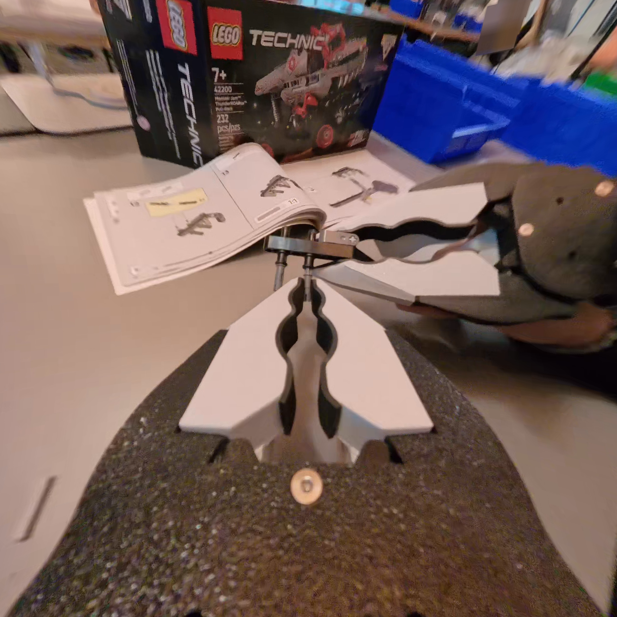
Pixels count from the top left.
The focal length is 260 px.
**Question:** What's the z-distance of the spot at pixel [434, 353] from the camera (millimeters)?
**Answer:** Depth: 209 mm.

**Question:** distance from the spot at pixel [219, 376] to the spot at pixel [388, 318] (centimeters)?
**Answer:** The distance is about 17.3 cm.

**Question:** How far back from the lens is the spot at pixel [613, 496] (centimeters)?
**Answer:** Maybe 16.5 cm.

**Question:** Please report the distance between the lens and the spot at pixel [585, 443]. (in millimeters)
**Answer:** Estimated at 184 mm.

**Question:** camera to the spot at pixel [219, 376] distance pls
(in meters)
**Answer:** Maybe 0.078 m.

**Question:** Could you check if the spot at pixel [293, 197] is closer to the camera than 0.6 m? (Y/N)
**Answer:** Y

